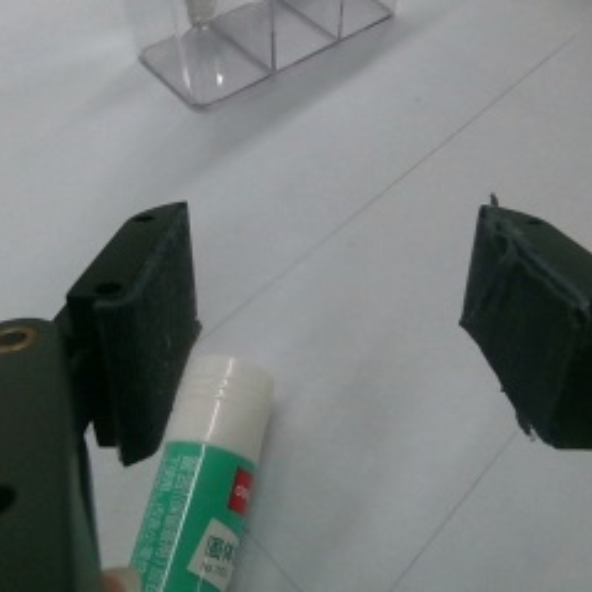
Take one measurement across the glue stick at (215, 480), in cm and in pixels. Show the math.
Real size ≈ 2.4 cm
Opposite edges: (158, 467), (249, 488)
Size in the image = √((249 − 158)² + (488 − 467)²) = 93 px
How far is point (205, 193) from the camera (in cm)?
21.3
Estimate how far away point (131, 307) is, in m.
0.076
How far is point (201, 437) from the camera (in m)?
0.137
